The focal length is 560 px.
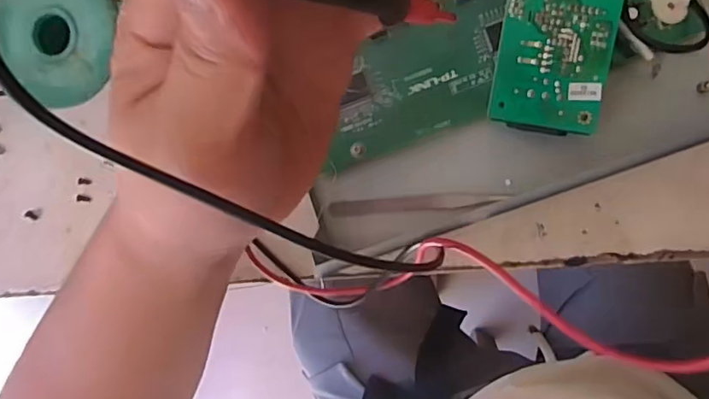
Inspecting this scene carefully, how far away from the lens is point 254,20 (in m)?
0.127

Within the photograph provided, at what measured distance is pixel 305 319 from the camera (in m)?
0.601

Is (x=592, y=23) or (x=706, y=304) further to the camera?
(x=706, y=304)

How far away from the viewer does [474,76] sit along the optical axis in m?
0.290

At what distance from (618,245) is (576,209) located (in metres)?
0.029

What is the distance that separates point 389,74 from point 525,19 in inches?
3.15

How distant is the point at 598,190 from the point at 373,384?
0.346 meters

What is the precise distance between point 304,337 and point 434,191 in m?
0.349

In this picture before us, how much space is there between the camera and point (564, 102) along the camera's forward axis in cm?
25.5

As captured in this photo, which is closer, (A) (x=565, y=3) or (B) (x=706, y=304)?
(A) (x=565, y=3)

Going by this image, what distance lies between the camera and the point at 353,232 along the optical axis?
313 mm

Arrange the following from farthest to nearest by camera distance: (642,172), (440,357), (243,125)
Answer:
(440,357) > (642,172) > (243,125)

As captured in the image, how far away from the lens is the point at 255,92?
0.140 metres

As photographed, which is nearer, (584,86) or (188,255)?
(188,255)

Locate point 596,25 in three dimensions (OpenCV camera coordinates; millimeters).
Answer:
(111, -80, 244)

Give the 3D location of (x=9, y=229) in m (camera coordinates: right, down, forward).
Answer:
(-0.210, 0.018, 0.371)

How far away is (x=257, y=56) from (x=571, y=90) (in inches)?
6.87

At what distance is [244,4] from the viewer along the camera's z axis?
12.3cm

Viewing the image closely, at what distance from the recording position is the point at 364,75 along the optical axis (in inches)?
11.99

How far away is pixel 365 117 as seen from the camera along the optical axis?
304mm

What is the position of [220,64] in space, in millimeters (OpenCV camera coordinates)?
(-30, -31, 131)

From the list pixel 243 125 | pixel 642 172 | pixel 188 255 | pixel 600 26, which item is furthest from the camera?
pixel 642 172

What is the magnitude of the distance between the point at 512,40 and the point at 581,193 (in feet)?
0.296
